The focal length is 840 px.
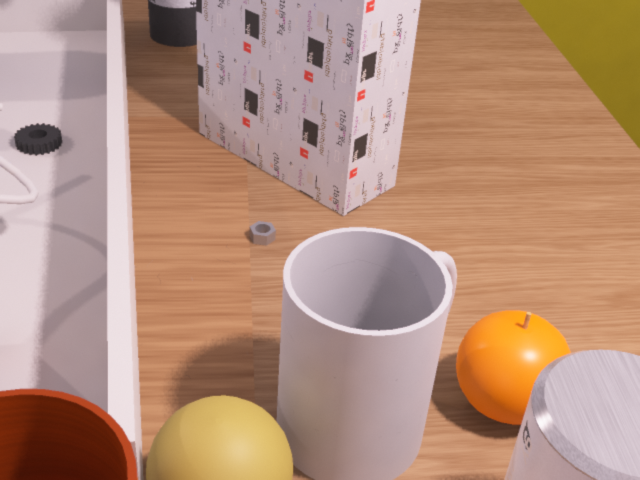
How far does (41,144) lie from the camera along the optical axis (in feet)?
2.100

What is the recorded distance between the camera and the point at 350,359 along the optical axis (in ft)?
1.204

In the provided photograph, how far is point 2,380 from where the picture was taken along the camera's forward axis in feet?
1.503

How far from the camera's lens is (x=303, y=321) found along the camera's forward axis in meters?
0.370

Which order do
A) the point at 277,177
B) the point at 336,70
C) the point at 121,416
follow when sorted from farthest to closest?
the point at 277,177, the point at 336,70, the point at 121,416

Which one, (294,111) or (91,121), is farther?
(91,121)

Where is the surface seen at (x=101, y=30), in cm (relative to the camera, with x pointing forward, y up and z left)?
(83.8, 21.0, 21.9)

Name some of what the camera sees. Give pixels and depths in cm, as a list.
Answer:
- nut [262, 233]: 57.3 cm
- gear [38, 139]: 64.6 cm

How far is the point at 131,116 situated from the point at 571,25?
3.273ft

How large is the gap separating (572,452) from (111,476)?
17.4 cm

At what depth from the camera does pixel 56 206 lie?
59.2cm

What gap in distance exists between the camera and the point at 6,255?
21.44 inches

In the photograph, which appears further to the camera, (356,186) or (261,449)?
(356,186)

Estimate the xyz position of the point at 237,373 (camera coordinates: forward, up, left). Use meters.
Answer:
(0.478, -0.076, 0.047)

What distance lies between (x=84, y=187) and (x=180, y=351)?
18.6 cm

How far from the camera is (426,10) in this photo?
946mm

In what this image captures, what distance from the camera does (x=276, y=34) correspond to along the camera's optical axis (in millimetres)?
578

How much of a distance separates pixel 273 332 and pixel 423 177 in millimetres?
216
